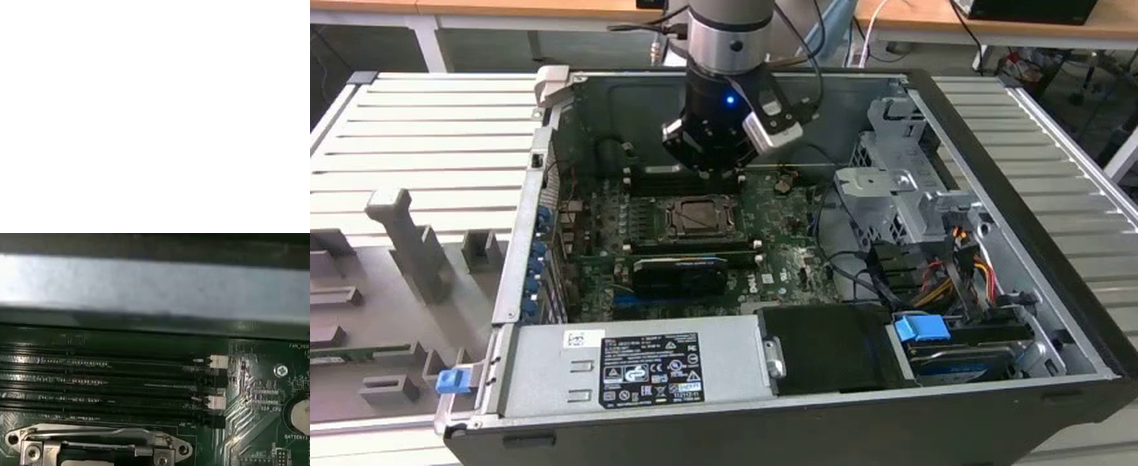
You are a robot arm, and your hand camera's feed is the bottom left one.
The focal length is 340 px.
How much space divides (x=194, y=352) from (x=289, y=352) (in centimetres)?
5.4

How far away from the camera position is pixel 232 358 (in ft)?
0.649

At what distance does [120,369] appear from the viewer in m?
0.188

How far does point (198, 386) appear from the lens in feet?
0.626

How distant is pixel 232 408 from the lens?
0.197 m

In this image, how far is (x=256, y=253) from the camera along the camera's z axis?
0.144 feet

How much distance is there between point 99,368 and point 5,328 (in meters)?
0.057

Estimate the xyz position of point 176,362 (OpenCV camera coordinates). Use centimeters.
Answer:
(1.1, 0.7, 19.2)

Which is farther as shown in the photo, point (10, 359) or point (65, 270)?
point (10, 359)

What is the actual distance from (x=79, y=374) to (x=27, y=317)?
0.137 feet

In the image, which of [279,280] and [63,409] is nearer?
[279,280]

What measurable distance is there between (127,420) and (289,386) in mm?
93

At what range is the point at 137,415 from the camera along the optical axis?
0.621 ft

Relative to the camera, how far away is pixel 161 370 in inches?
7.51

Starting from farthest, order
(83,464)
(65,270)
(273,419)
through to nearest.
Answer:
(273,419) → (83,464) → (65,270)

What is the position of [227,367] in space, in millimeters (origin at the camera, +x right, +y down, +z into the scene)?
(40, 9, 197)

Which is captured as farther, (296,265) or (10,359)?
(10,359)

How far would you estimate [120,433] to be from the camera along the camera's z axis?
0.187m

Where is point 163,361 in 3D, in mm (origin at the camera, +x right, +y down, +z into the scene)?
(4, 7, 191)

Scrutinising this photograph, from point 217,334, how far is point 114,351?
57 millimetres

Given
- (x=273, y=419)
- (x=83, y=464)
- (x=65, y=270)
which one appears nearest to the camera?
(x=65, y=270)

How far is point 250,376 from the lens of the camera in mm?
199
